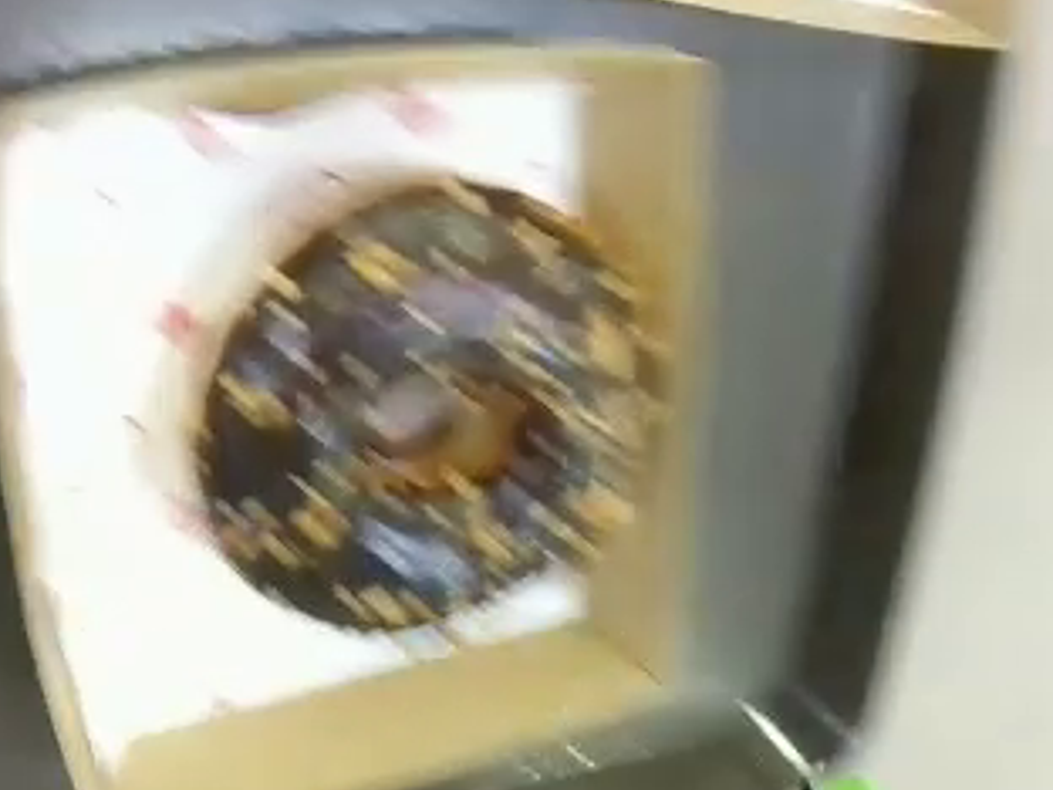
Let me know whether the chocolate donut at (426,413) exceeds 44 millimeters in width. Yep.
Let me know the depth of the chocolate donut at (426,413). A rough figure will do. Its depth is about 229 millimeters.
